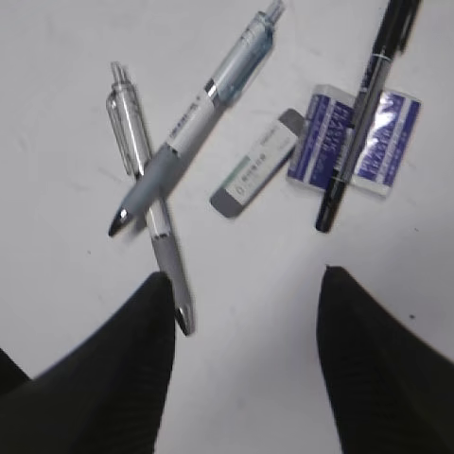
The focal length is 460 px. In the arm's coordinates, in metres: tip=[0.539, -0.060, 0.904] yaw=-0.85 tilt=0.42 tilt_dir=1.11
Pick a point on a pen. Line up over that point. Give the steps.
Pen: at (393, 33)
Going straight down, the gripper lands at: (281, 250)
Error right in the picture ≈ 0.053 m
Error up in the picture ≈ 0.104 m
Picture right, in the arm's axes = (cos(yaw), sin(yaw)) = (cos(-0.85), sin(-0.85)) = (0.660, -0.751)
Picture up, in the arm's axes = (-sin(yaw), cos(yaw)) = (0.751, 0.660)
Move = error right × picture right + error up × picture up = 0.053 × (0.660, -0.751) + 0.104 × (0.751, 0.660) = (0.113, 0.029) m
Target = tip + move = (0.539, -0.060) + (0.113, 0.029) = (0.652, -0.031) m
Distance to move = √(0.113² + 0.029²) = 0.117 m
Lined up already (within 0.02 m)? 0.117 ≥ 0.02, so no
